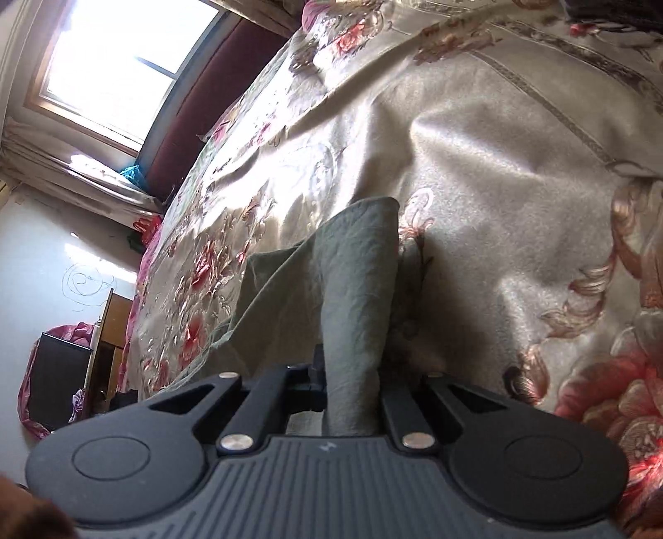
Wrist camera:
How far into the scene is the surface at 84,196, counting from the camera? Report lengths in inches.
Relative to the camera, the surface at 84,196 sits at a depth of 77.8 in.
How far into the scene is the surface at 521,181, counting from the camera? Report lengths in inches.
Relative to the camera, the surface at 521,181 sits at a depth of 4.4 in.
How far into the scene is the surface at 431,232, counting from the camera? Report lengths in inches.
Relative to the camera, the surface at 431,232 sits at a depth of 6.3 in.
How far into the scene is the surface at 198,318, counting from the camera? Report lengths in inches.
Relative to the camera, the surface at 198,318 sits at a depth of 16.2 in.
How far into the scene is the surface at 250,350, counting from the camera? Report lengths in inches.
Relative to the camera, the surface at 250,350 sits at a depth of 7.5 in.
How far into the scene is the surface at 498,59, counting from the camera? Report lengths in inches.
Relative to the camera, the surface at 498,59 sits at a depth of 5.5 in.
